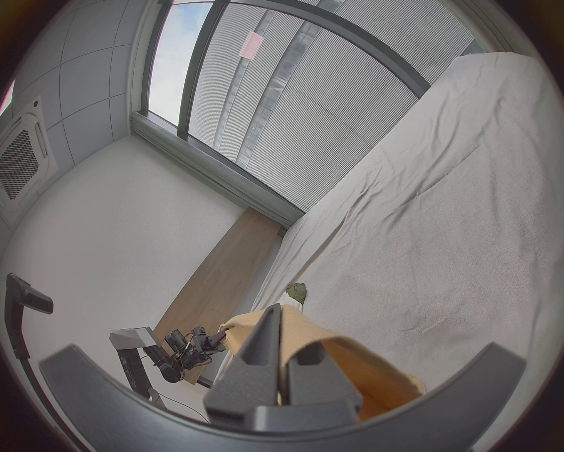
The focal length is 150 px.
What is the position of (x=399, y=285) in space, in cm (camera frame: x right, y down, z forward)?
(23.7, 11.8, 24.5)

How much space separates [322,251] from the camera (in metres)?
0.633

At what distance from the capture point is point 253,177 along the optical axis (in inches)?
58.32

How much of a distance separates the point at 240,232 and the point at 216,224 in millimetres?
243

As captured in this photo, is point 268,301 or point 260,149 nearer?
point 268,301

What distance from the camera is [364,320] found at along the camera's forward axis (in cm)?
27.1

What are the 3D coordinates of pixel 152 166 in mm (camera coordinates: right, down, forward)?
(-1423, -660, 1308)

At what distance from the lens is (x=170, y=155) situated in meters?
1.363

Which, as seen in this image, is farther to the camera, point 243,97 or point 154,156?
point 154,156

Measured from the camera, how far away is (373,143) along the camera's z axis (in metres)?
0.888

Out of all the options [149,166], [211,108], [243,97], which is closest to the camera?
[243,97]

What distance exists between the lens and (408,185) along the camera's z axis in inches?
14.45

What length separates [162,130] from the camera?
47.65 inches

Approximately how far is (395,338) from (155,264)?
4.392 ft

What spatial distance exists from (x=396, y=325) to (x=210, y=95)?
1.803 m

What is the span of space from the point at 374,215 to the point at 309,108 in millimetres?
926

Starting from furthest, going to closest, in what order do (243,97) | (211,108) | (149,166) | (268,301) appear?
1. (149,166)
2. (211,108)
3. (243,97)
4. (268,301)

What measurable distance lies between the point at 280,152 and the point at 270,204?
0.470m

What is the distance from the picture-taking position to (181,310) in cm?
81.7

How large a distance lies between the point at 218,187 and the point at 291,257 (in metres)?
1.065

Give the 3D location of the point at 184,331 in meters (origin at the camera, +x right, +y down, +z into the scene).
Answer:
(-0.620, 0.666, 0.751)

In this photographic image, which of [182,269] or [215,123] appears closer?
[182,269]

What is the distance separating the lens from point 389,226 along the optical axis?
1.201ft
